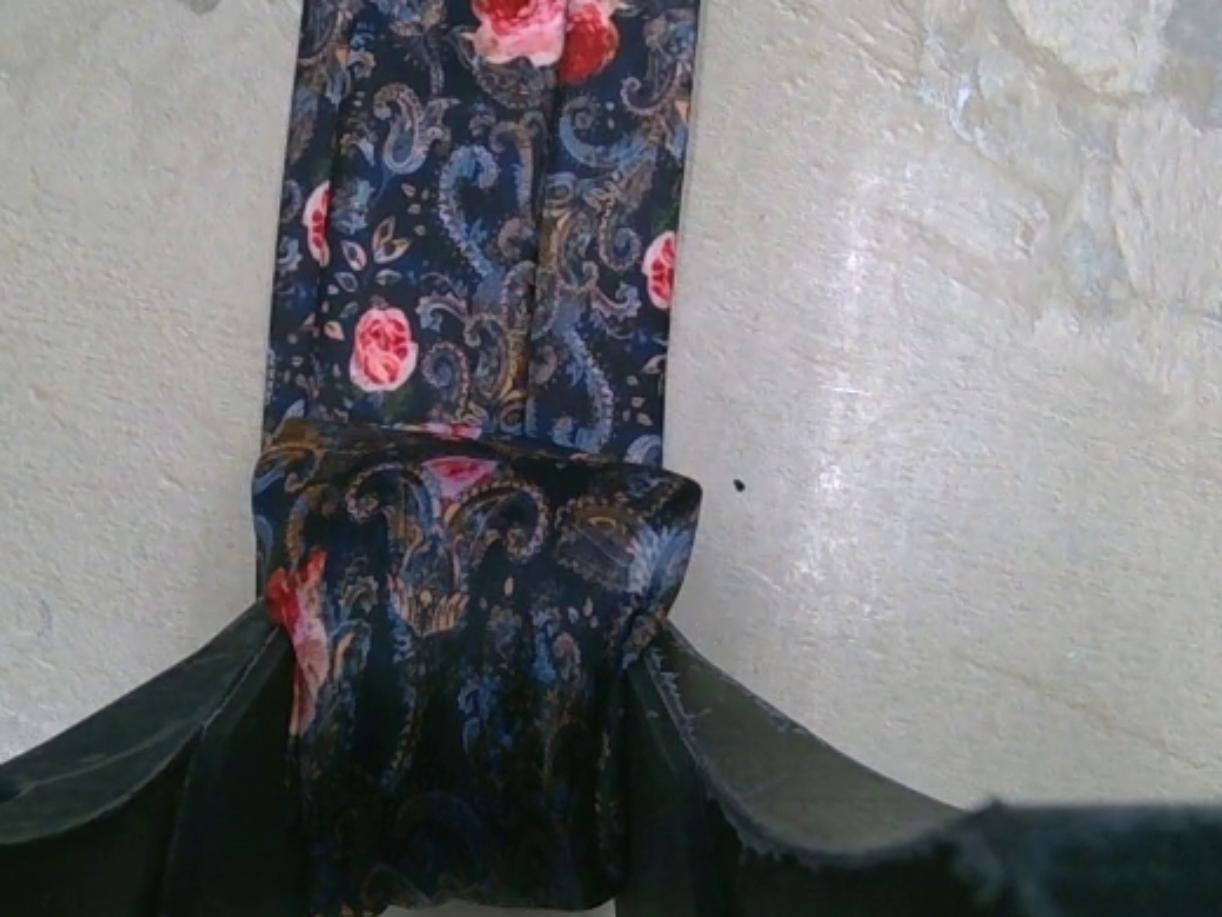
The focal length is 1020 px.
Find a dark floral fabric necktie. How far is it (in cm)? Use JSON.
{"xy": [475, 513], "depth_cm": 11.5}
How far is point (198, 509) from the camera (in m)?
0.160
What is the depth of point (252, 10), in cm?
16.7
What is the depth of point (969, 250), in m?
0.170
